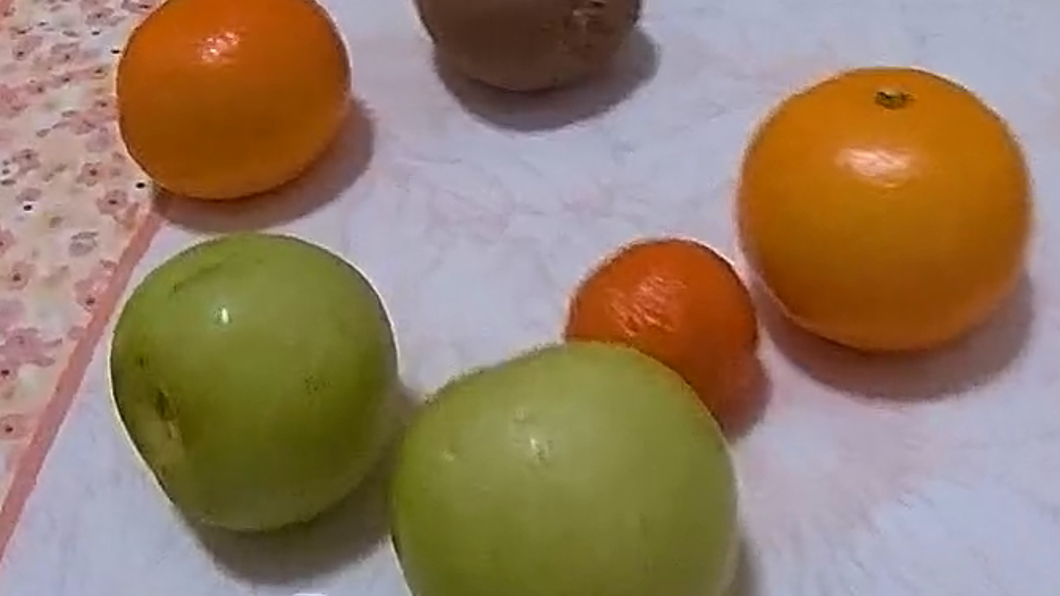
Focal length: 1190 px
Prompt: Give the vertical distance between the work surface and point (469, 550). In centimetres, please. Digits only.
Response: 3.7

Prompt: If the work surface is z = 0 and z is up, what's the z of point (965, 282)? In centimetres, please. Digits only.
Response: 2.7

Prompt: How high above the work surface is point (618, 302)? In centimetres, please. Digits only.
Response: 2.9

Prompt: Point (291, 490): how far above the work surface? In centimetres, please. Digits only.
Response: 2.1

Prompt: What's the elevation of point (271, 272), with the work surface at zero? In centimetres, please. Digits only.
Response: 4.5

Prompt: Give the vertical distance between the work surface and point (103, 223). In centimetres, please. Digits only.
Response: 0.0

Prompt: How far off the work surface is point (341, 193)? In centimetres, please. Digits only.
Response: 0.0

